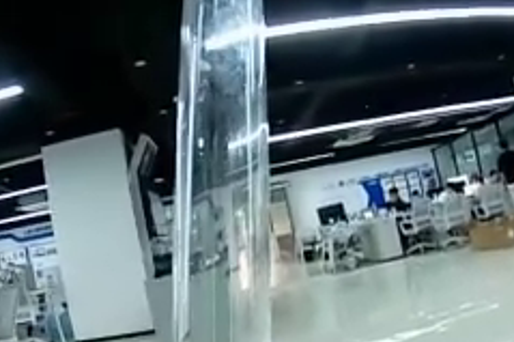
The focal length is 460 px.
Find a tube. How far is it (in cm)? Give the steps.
Pixel: (222, 254)
Edge pixels: (175, 306), (269, 306)
Size in the image = 269 − 175 = 94 px
Real size ≈ 2.1 cm
Depth = focal length × real size ÷ size in the image = 460 × 2.1 ÷ 94 = 10.3 cm
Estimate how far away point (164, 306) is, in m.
3.716
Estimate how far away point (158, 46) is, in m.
3.612
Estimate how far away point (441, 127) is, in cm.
597.1
